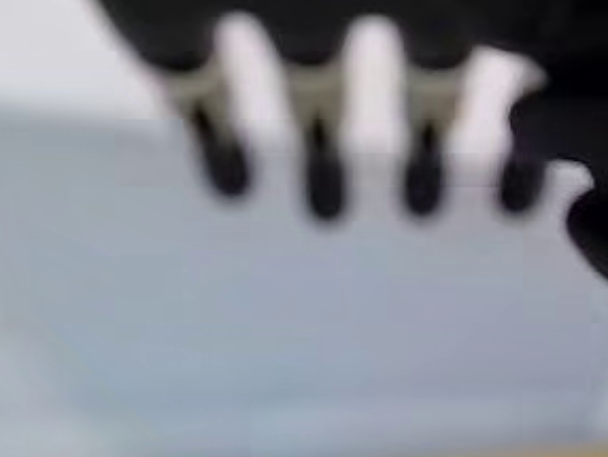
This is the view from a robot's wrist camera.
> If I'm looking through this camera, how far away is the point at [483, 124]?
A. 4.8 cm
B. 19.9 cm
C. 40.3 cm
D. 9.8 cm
C
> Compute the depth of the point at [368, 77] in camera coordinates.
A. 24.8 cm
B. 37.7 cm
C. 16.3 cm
B
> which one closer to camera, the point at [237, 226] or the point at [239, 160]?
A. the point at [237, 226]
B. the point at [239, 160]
B
